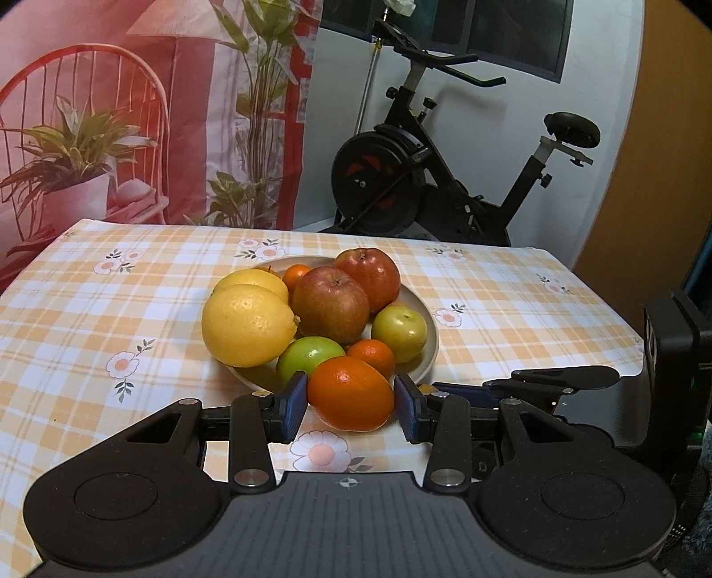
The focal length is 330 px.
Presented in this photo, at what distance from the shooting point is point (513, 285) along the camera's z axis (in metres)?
0.439

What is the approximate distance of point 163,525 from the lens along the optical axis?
0.137ft

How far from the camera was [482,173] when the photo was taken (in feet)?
4.282

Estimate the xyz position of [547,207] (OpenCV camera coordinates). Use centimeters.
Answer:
(83.9, -39.3, 118.2)

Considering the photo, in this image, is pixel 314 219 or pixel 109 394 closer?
pixel 109 394

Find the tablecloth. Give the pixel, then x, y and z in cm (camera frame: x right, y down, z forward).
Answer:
[111, 311], at (-23.8, 1.0, 27.3)

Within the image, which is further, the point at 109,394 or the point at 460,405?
the point at 109,394

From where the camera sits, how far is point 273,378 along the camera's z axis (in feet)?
0.728

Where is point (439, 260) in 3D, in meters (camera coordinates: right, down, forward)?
(0.131, -0.058, 0.462)

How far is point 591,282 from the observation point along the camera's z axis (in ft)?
2.329

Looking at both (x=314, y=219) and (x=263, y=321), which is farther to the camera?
(x=314, y=219)

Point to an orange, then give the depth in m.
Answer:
[350,393], 0.137 m

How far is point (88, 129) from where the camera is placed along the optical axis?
1.239 feet

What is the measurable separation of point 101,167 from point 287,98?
56.6cm

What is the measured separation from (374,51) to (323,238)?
1.458 m

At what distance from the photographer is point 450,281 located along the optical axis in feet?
1.367

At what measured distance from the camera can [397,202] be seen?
4.391 ft

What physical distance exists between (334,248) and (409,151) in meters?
0.942

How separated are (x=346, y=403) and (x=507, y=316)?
30.1 centimetres
